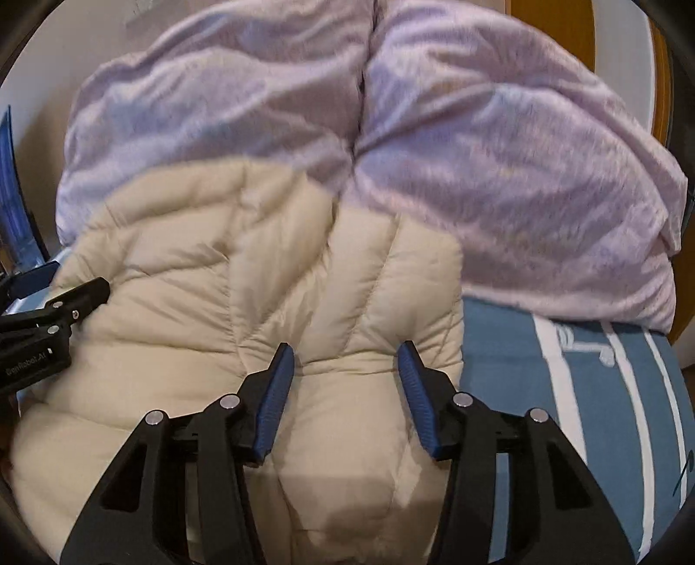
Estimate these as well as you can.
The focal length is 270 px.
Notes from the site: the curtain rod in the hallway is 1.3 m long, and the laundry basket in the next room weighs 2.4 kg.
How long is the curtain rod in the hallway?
1.3 m
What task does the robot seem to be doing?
It seems to be handling a puffy garment on a bed, perhaps to fold or arrange it.
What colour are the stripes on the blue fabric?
The stripes are white.
Which is farther from the spot the photo was taken from, the surface at (481, 285) or the surface at (353, 315)?
the surface at (481, 285)
Please tell me the depth of the jacket at (384, 297) as seen from the camera.
11.7 centimeters
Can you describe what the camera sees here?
A puffy, cream-coloured quilted garment is in front of a black gripper with two fingers, and part of another black gripper shows at the left edge. Behind the garment are pale lavender pillows or cushions. They rest on a blue surface with white stripes.
